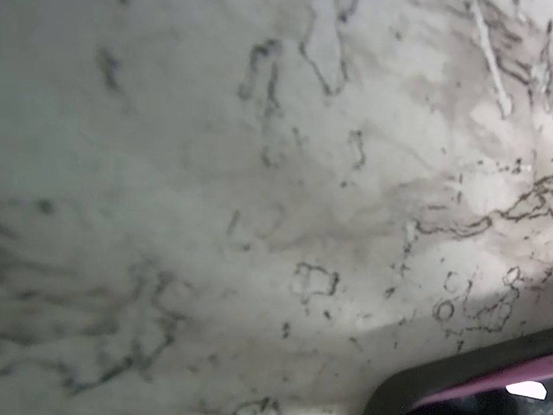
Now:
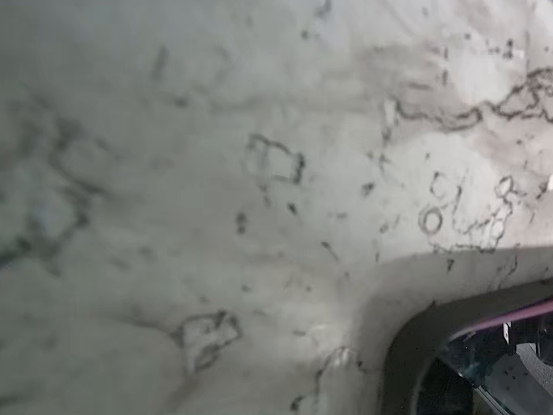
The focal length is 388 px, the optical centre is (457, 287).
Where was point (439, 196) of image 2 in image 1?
[452, 290]
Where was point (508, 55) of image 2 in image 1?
[517, 171]
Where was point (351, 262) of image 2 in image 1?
[373, 351]
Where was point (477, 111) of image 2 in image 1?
[487, 218]
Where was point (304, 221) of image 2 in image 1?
[336, 323]
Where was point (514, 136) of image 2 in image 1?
[521, 234]
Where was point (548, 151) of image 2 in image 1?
out of view
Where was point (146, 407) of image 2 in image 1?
out of view
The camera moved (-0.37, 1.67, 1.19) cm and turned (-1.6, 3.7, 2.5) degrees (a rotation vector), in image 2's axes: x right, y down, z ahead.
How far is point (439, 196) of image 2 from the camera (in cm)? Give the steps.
Same point in image 1: (452, 290)
Lens distortion: small, but non-square pixels can throw off triangulation
Depth by eye ≈ 8.3 cm
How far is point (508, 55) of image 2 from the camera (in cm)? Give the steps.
Same point in image 1: (517, 171)
Lens distortion: small, but non-square pixels can throw off triangulation
Depth by eye ≈ 8.3 cm
